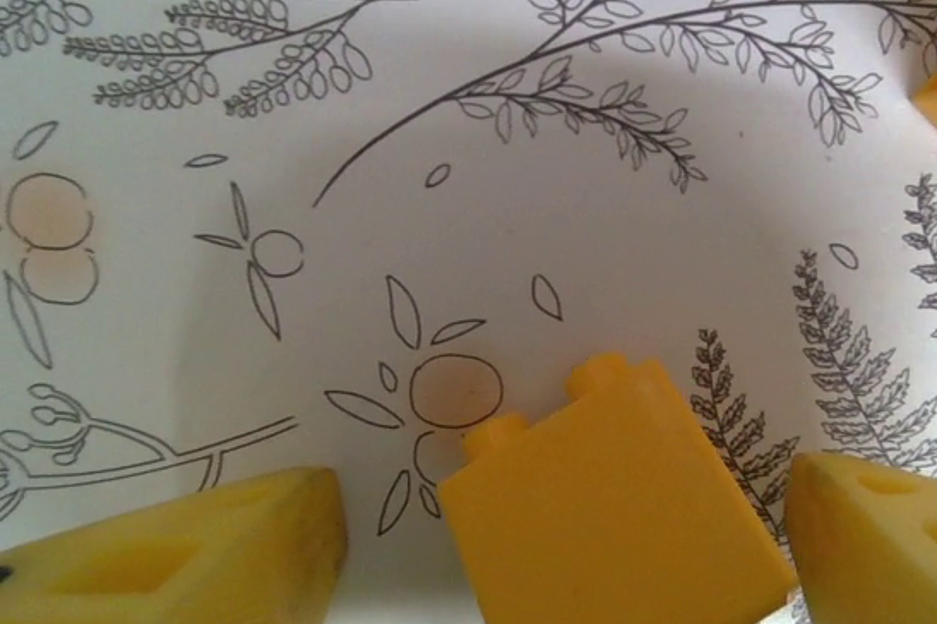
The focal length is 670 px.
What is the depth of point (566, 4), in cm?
8.8
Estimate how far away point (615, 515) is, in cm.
7.8
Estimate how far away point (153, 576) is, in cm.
7.3
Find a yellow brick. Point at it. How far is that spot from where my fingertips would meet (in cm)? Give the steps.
Where the fingertips would meet: at (563, 485), depth ≈ 9.4 cm
Yellow brick: at (607, 532), depth ≈ 7.7 cm
Ahead = object depth − fingertip depth = 7.7 − 9.4 = -1.7 cm
Right of the fingertips ≈ 0.5 cm
Down from the fingertips ≈ -0.1 cm
Distance = √(ahead² + right² + down²) = √((-1.7)² + 0.5² + (-0.1)²) = 1.8 cm
